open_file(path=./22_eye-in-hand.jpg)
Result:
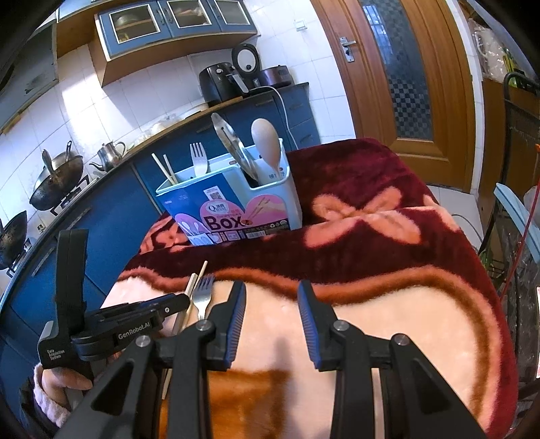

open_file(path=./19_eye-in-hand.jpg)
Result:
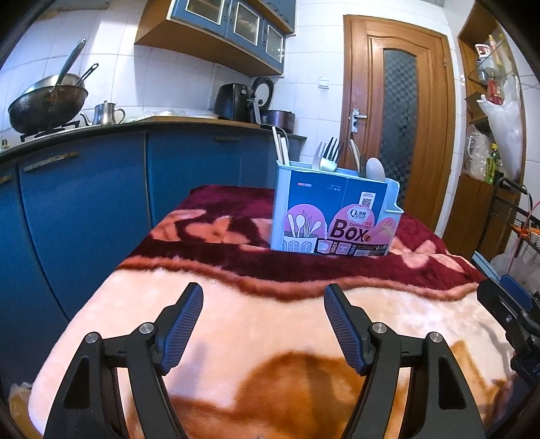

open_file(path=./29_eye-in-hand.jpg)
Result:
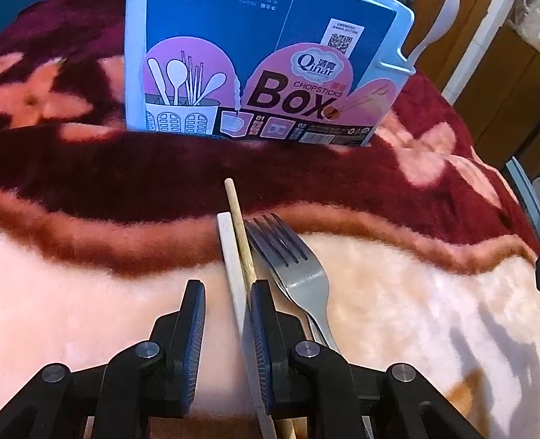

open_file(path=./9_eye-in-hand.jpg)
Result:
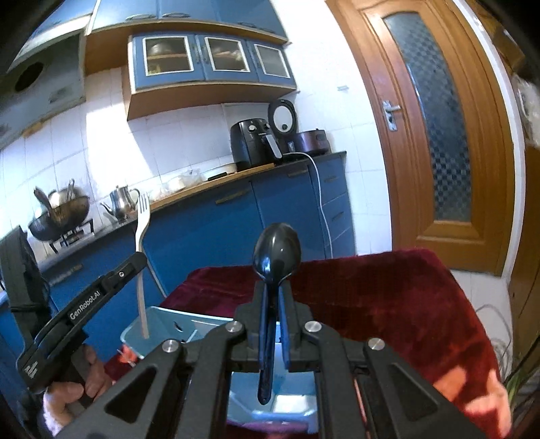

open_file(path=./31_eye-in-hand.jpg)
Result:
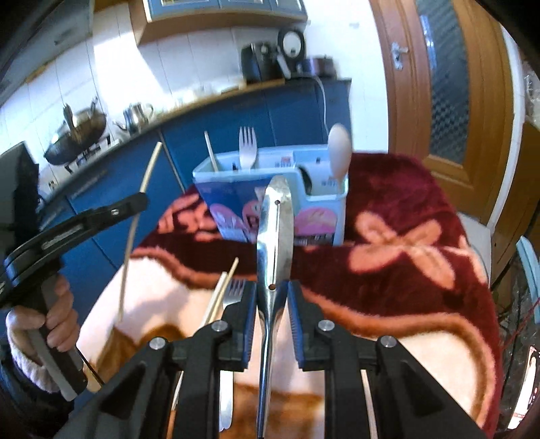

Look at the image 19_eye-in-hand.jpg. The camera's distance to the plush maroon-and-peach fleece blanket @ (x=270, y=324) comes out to 16.0 cm.
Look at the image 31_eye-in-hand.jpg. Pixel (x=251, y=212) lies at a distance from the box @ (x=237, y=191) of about 3.1 cm.
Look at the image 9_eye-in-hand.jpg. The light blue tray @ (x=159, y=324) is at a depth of 19.9 cm.
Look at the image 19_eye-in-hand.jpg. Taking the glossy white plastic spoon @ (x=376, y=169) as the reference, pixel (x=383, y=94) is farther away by 81.5 cm.
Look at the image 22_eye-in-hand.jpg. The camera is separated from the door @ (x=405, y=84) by 78.2 cm.
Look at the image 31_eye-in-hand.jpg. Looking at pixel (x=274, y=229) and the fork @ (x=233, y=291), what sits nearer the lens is pixel (x=274, y=229).
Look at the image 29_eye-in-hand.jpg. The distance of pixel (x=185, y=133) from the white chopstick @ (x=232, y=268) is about 9.7 cm.
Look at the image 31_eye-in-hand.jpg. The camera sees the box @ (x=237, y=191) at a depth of 22.6 cm.
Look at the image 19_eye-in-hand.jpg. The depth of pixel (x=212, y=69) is 108.7 cm.
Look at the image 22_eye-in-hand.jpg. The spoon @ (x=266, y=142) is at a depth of 20.1 cm.
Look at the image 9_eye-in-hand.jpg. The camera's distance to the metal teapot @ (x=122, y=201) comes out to 79.6 cm.
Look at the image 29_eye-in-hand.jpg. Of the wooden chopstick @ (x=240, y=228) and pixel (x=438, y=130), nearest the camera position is the wooden chopstick @ (x=240, y=228).
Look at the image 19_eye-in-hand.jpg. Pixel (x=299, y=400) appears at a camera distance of 10.0 cm.
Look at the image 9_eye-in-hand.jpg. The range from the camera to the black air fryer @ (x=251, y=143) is 101.1 cm.
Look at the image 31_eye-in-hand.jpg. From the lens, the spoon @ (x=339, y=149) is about 17.0 cm away.
